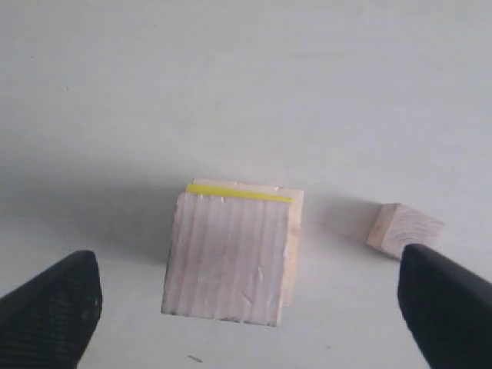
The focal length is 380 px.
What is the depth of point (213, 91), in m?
0.36
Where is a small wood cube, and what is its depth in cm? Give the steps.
Position in the image: (400, 226)
Opposite edges: (394, 257), (415, 211)
Size in pixels = sqrt((415 - 394)^2 + (257 - 211)^2) = 51 px
True size ≈ 4.0 cm
Distance from the camera = focal length * true size / size in pixels = 380 * 4.0 / 51 = 29.8 cm
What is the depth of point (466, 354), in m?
0.09
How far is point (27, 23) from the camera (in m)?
0.38
